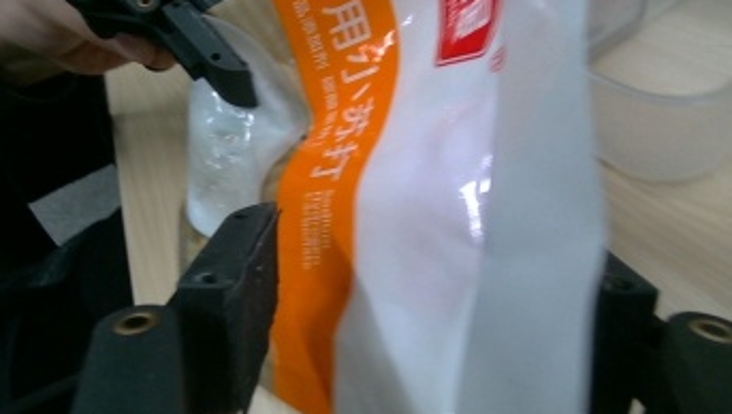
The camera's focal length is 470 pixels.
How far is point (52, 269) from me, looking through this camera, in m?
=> Looks like 0.328 metres.
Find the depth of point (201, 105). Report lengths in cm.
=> Roughly 18.4 centimetres.
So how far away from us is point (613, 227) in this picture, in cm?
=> Estimated at 18.0 centimetres.
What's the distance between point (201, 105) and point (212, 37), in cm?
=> It comes to 2.9 centimetres.
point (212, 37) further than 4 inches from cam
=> yep
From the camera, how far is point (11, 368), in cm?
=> That's 26.5 centimetres.
